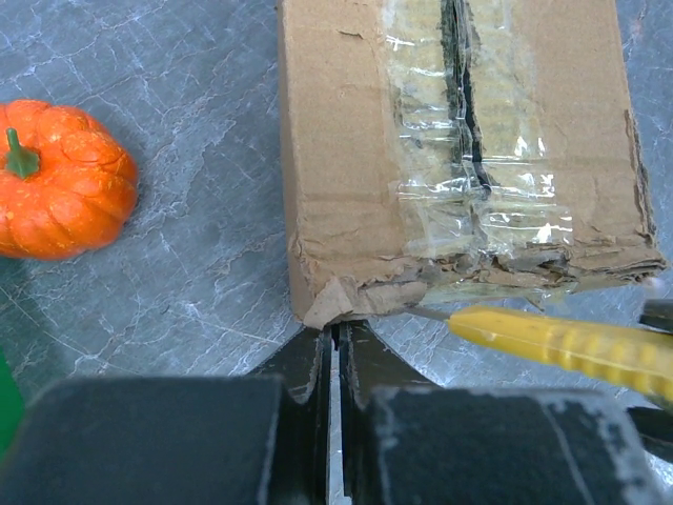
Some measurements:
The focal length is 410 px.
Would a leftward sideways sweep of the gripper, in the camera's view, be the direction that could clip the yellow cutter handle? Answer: no
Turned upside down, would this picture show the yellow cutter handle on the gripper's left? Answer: yes
